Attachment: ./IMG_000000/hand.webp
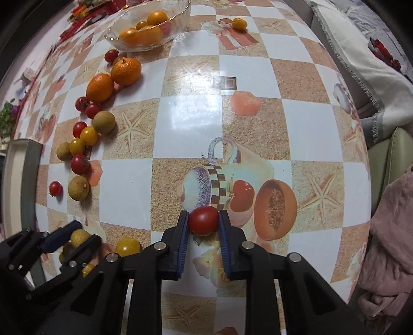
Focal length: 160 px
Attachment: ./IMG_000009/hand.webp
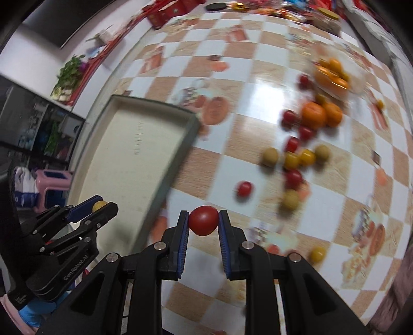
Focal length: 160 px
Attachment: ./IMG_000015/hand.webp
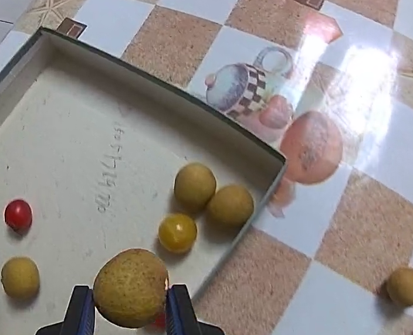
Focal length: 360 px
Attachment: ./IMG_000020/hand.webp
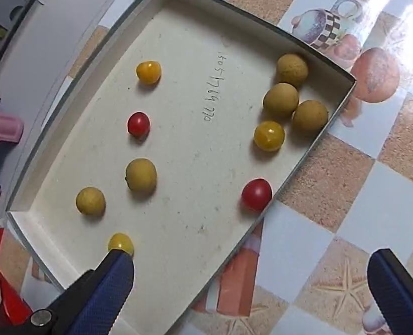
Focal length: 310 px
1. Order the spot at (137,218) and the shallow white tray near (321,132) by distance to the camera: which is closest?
The shallow white tray near (321,132)
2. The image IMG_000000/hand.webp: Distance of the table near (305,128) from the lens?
12.8 cm
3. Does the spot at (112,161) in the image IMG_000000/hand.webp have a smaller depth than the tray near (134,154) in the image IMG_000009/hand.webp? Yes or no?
Yes
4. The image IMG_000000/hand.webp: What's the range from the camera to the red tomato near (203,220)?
10.8 cm
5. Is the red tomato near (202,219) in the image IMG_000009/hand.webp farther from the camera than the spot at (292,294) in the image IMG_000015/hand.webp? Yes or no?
No
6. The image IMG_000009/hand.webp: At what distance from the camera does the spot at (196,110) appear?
23.6 cm
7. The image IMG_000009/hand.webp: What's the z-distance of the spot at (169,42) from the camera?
29.8 cm
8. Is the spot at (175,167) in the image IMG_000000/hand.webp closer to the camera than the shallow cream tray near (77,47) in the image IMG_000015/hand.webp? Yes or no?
Yes
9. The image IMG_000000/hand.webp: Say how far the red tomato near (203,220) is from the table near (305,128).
12.8 cm
